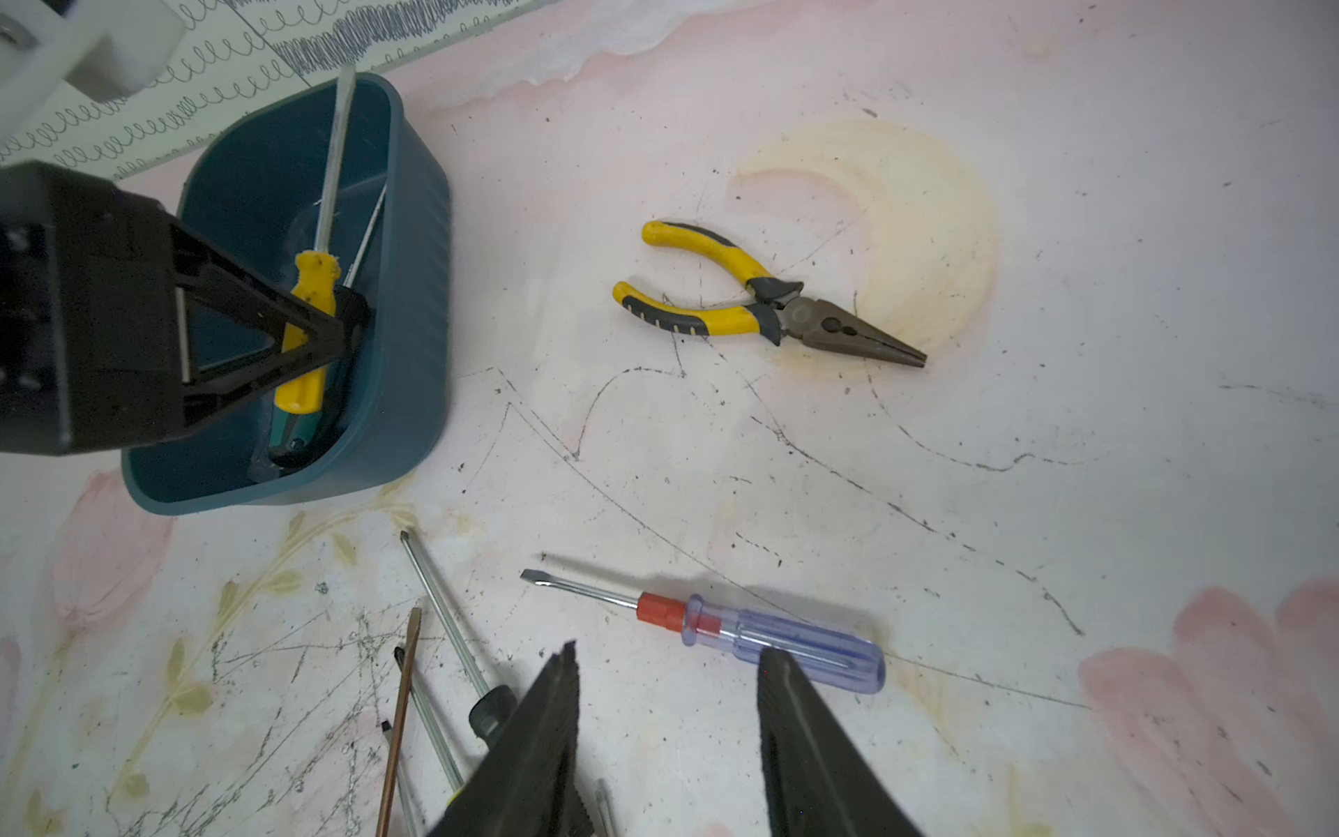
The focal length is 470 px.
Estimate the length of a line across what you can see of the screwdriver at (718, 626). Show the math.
True size ~ 16.5 cm
Endpoints: (522, 572), (885, 672)
Size in the image = sqrt((885 - 522)**2 + (672 - 572)**2) = 377 px
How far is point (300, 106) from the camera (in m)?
0.304
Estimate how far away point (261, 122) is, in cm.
30.8
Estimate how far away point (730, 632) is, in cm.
19.9
